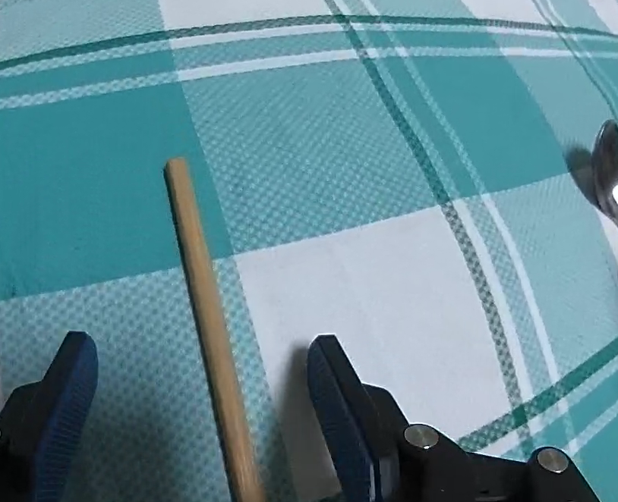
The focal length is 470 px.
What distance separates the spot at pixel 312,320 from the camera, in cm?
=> 13.6 cm
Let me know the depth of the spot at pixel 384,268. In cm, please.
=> 14.9 cm
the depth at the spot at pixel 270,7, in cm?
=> 18.7 cm
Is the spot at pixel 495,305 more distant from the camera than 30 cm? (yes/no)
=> No
